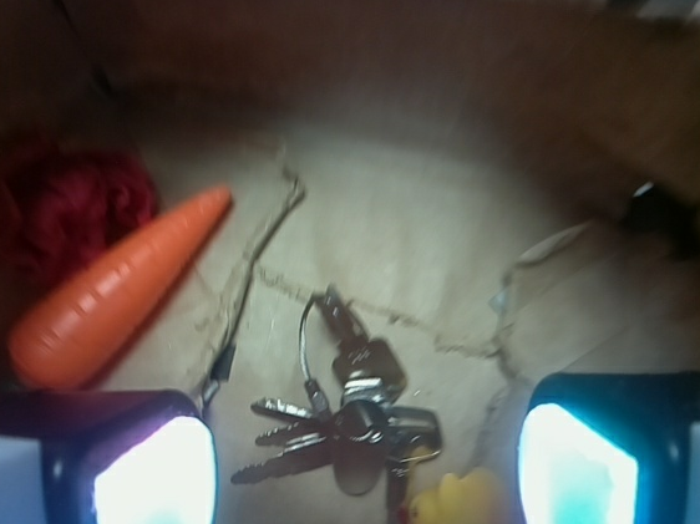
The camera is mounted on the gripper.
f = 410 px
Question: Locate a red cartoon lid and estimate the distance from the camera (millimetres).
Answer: I can't spot any red cartoon lid.

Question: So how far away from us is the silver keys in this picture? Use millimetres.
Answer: Depth: 143 mm.

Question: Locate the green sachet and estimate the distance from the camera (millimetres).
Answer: I can't tell, because I don't see any green sachet.

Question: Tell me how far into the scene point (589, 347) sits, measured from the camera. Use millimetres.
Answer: It's roughly 157 mm from the lens.

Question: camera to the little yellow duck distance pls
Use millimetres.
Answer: Estimated at 123 mm.

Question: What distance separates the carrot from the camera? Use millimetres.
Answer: Somewhere near 135 mm.

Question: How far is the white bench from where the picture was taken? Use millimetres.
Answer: I don't see any white bench in this image.

